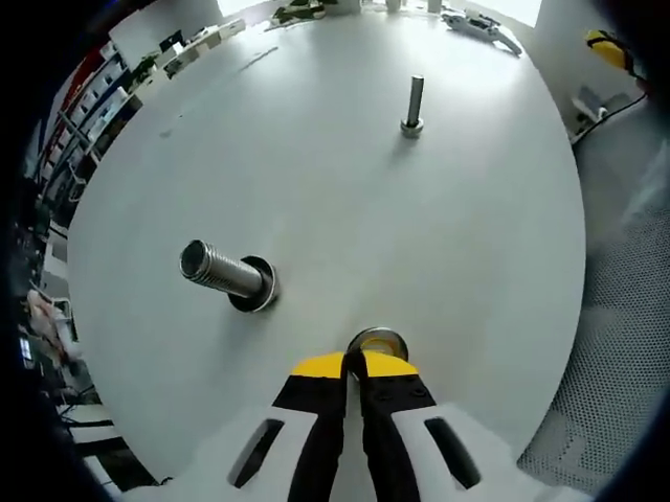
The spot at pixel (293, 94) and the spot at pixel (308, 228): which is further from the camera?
the spot at pixel (293, 94)
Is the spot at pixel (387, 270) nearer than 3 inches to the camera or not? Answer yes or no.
no
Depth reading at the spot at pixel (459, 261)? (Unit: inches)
5.3 inches
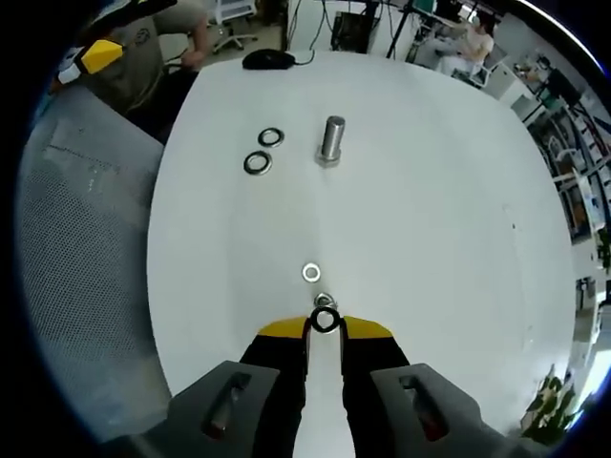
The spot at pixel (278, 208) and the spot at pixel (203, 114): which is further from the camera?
the spot at pixel (203, 114)
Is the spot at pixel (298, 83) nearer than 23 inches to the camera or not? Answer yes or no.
yes
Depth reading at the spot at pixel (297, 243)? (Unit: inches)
8.2 inches
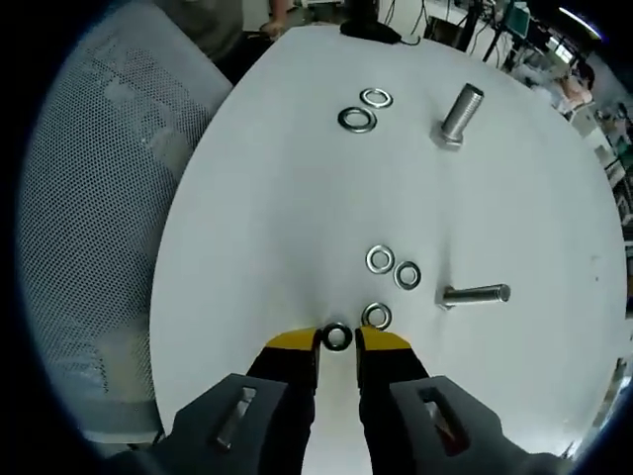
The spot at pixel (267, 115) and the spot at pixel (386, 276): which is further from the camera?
the spot at pixel (267, 115)
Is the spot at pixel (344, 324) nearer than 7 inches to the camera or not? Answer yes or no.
yes
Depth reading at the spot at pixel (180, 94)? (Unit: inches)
5.8 inches
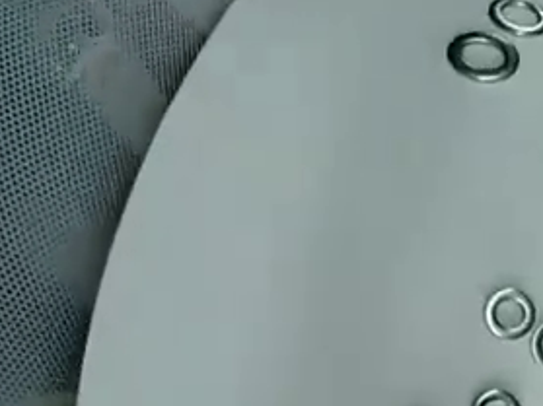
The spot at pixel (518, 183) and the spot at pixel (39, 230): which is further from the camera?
the spot at pixel (39, 230)
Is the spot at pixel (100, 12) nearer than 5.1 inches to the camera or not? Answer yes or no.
no
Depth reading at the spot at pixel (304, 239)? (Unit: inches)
6.5 inches
